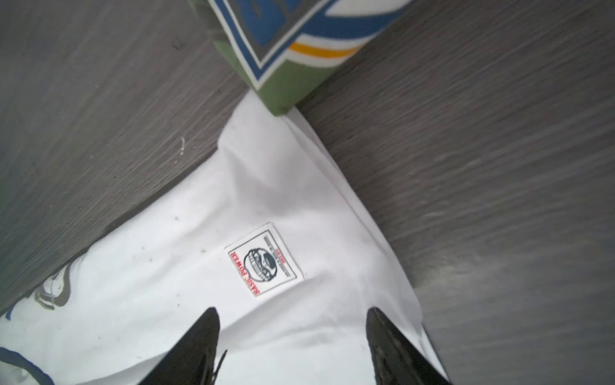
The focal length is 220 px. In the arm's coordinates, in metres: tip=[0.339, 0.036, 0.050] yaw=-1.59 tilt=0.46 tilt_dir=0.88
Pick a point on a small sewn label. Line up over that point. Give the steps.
Small sewn label: at (265, 260)
Going straight down, the gripper lands at: (324, 272)
Offset right in the image ≈ -0.038 m
Offset up in the image ≈ 0.001 m
Image right, in the arm's axes = (cos(yaw), sin(yaw)) = (cos(-1.59), sin(-1.59)) = (-0.019, -1.000)
Image up, in the arm's axes = (-sin(yaw), cos(yaw)) = (1.000, -0.019)
Move = offset right · image right + offset up · image up = -0.038 · (-0.019, -1.000) + 0.001 · (1.000, -0.019) = (0.002, 0.038) m
New position = tip + move = (0.339, 0.036) + (0.002, 0.038) = (0.341, 0.074) m
Distance to move = √(0.002² + 0.038²) = 0.038 m
Lined up before the move (within 0.02 m)? 0.038 ≥ 0.02, so no
